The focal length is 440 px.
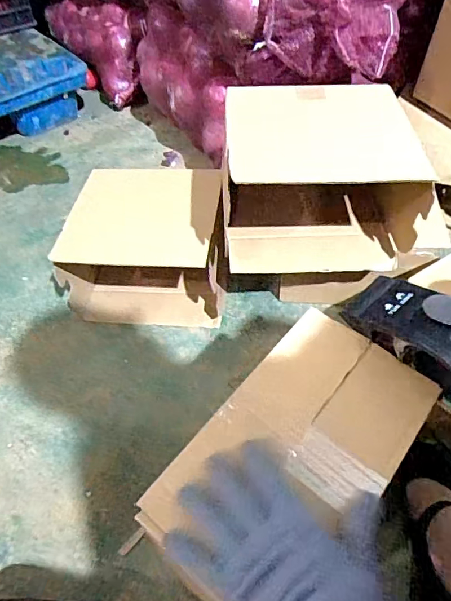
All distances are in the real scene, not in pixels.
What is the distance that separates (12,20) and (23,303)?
126.3 centimetres

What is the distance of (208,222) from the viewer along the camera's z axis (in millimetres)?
739

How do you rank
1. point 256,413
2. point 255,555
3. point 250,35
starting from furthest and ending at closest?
point 250,35 > point 256,413 > point 255,555

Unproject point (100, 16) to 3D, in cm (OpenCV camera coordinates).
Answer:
(-39.1, -89.0, 137.4)

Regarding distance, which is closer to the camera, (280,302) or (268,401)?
(268,401)

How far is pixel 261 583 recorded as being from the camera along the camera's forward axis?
274 millimetres

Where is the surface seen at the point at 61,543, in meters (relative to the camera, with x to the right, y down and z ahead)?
(-0.216, 0.320, 0.578)

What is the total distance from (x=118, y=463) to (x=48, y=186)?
782 mm

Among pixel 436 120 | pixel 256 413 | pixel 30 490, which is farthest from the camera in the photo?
pixel 436 120

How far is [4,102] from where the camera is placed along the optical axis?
1.189 metres

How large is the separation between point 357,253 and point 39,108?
1110 millimetres

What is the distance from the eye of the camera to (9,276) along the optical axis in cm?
92.2

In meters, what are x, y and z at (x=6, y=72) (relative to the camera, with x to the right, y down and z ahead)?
(-0.658, -0.685, 1.319)

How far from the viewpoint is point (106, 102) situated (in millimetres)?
1405

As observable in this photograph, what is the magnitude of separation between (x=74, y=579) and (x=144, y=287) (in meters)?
0.485

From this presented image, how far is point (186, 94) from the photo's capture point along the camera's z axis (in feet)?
3.361

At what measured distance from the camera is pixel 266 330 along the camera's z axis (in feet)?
2.518

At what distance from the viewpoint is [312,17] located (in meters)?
0.704

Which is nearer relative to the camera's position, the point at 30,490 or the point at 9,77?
the point at 30,490

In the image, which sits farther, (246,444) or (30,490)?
(30,490)

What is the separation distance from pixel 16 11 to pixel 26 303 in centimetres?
126.8

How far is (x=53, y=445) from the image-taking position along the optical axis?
0.661 meters

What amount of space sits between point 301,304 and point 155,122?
813 millimetres
